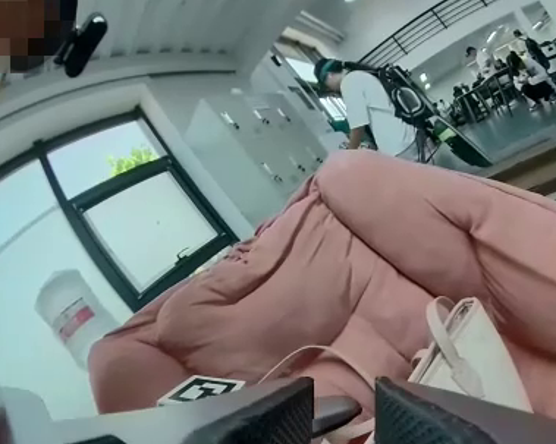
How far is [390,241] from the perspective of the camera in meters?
0.337

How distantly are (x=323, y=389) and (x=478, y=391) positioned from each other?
211 millimetres

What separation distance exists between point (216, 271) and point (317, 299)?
6.99 inches

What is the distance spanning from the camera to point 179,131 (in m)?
1.884

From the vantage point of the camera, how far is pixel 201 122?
1.656 metres

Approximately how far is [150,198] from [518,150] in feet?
10.619

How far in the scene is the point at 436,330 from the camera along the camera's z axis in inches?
7.16

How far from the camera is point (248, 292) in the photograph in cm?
33.7

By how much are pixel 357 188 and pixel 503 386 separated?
0.390 metres

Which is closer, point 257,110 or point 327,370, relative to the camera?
point 327,370

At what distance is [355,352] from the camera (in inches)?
11.05

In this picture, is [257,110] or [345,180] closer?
[345,180]

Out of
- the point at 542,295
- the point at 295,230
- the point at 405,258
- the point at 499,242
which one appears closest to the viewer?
the point at 542,295

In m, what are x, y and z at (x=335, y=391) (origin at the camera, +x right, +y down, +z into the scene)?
(0.071, 0.241, 0.248)

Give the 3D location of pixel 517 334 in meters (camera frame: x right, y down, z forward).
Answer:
(0.336, 0.148, 0.169)

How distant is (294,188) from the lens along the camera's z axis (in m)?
1.626

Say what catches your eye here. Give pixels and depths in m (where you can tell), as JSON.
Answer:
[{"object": "person", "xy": [370, 103]}, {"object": "backpack", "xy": [489, 367], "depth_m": 0.147}, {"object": "cushion", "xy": [525, 242], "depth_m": 0.175}]

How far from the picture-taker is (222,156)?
1683mm
